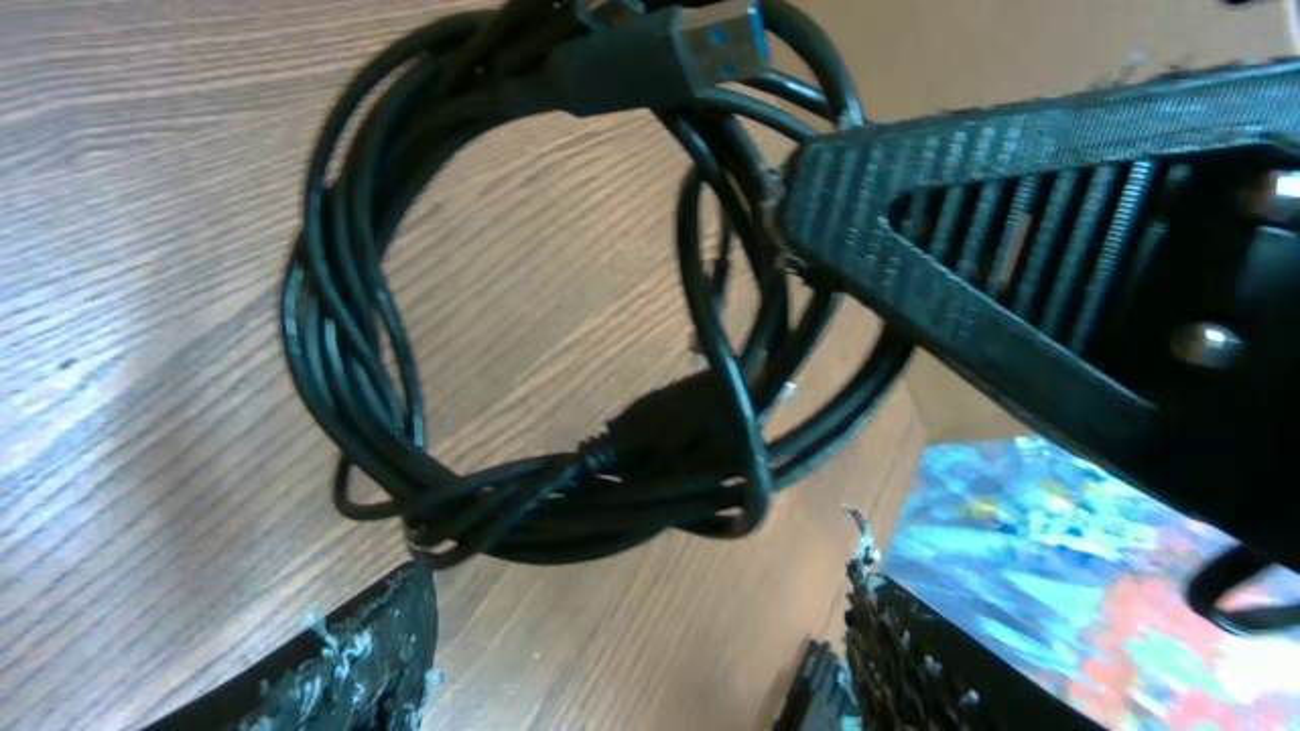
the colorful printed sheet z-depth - 924mm.
